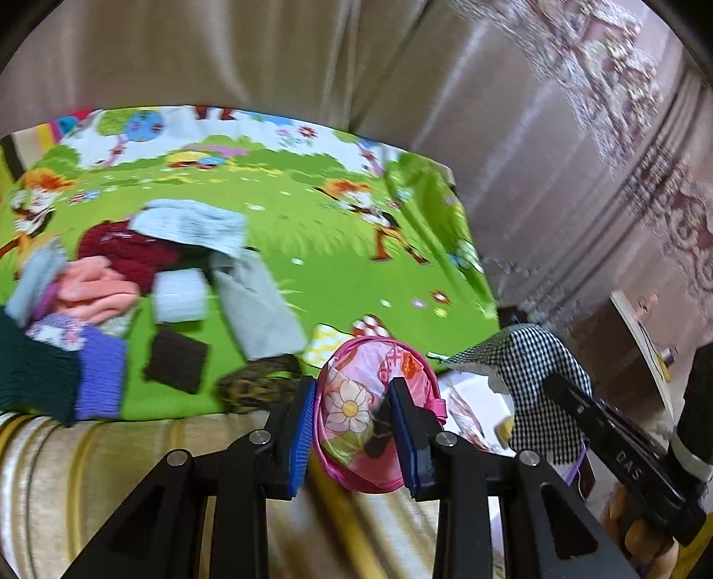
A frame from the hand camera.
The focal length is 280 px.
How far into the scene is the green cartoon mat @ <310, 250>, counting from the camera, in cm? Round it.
37
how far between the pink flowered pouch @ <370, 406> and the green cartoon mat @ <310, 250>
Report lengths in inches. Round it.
11
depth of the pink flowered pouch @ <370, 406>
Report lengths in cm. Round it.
11
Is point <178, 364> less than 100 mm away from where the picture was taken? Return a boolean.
false
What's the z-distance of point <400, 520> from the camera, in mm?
119
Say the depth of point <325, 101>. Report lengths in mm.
563
